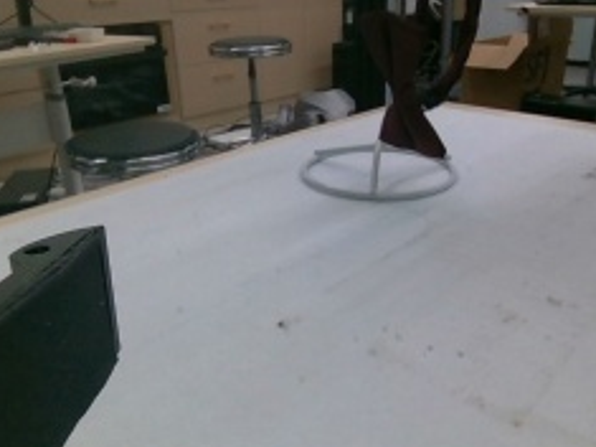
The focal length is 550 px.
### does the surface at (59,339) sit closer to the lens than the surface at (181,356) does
yes

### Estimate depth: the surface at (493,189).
0.444 m

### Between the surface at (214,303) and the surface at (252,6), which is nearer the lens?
the surface at (214,303)

